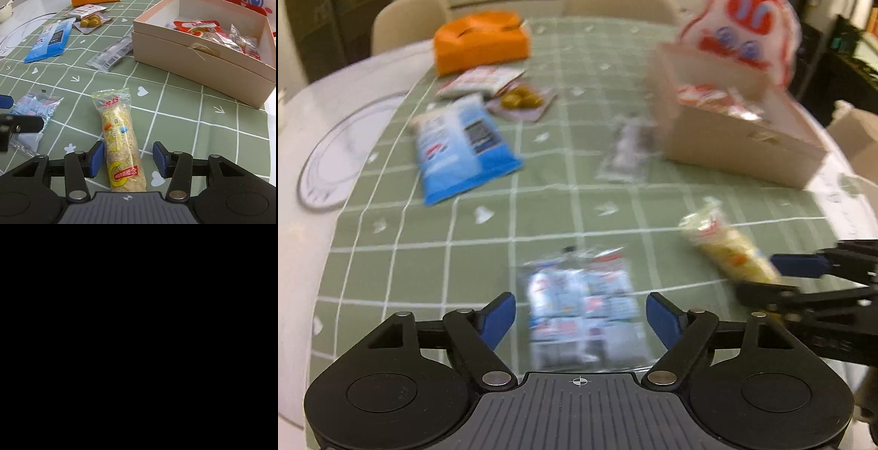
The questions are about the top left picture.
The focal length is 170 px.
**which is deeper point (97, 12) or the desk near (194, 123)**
Point (97, 12)

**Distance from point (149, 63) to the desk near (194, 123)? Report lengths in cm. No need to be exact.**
11 cm

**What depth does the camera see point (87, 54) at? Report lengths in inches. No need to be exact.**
10 in

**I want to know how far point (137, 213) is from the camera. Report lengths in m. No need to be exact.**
0.05 m

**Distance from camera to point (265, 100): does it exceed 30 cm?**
No

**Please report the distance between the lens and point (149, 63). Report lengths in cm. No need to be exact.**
24 cm

